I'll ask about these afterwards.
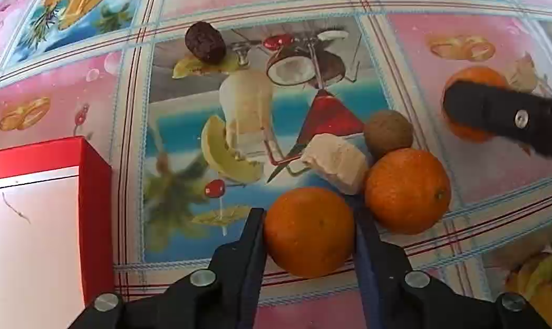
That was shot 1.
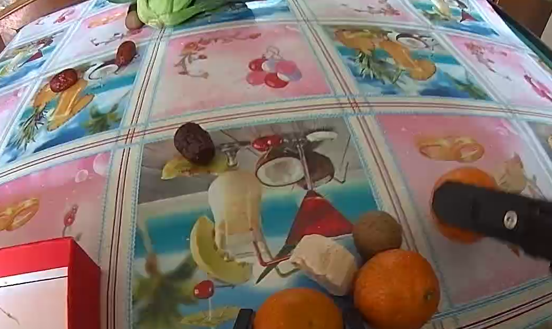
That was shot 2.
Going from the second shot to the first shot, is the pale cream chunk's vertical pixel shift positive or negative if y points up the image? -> positive
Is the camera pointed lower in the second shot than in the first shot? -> no
